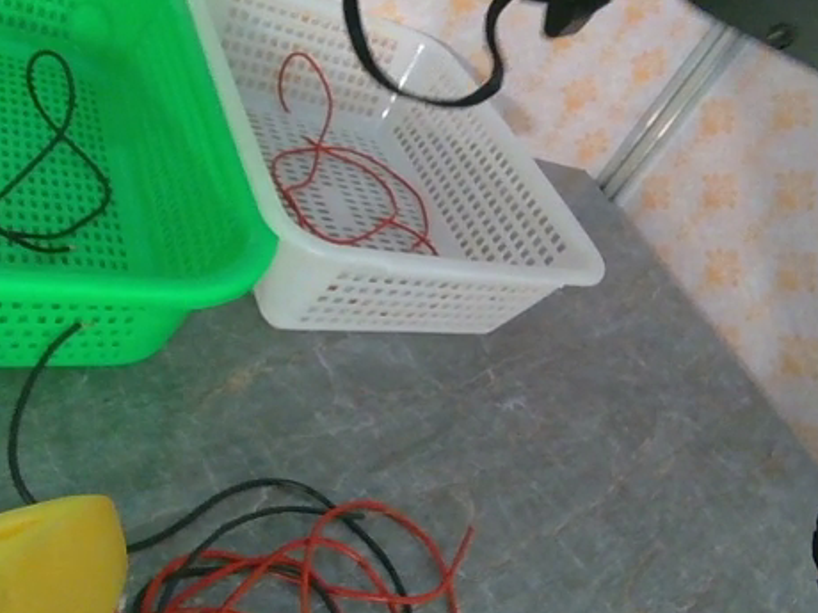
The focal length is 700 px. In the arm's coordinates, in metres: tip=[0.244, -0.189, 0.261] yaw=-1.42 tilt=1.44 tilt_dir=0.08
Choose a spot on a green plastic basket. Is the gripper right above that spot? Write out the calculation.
Green plastic basket: at (180, 244)
Where the gripper would land: below the image
Error right in the image ~ -0.080 m
Error up in the image ~ 0.293 m
Image right, in the arm's axes = (cos(yaw), sin(yaw)) = (cos(-1.42), sin(-1.42)) = (0.150, -0.989)
Image up, in the arm's axes = (-sin(yaw), cos(yaw)) = (0.989, 0.150)
Move = error right * image right + error up * image up = -0.080 * (0.150, -0.989) + 0.293 * (0.989, 0.150) = (0.278, 0.123) m
New position = tip + move = (0.244, -0.189) + (0.278, 0.123) = (0.522, -0.066) m
Distance to move = sqrt(0.278**2 + 0.123**2) = 0.304 m
Lined up (within 0.02 m)? 0.304 >= 0.02, so no
